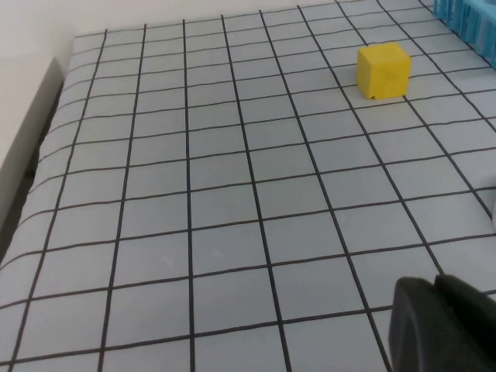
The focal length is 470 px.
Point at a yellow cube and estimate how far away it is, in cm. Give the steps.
Location: (384, 70)
Opposite edges: (383, 43), (383, 98)
Apparent span = 98 - 43 = 55 px
Actual span ≈ 5.1 cm
Depth = focal length * actual span / apparent span = 470 * 5.1 / 55 = 43.6 cm
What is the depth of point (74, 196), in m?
0.371
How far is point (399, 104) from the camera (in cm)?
44.2
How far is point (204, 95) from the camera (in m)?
0.482
